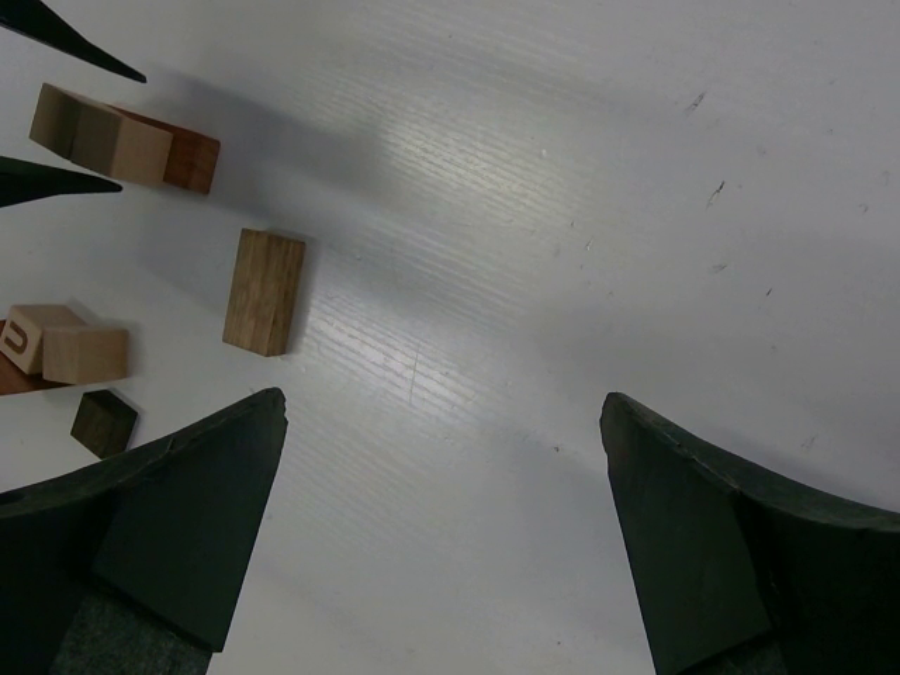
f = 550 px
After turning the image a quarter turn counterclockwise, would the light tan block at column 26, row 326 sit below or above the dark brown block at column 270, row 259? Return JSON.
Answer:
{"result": "below"}
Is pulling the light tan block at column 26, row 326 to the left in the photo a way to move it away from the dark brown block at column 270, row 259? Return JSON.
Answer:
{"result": "yes"}
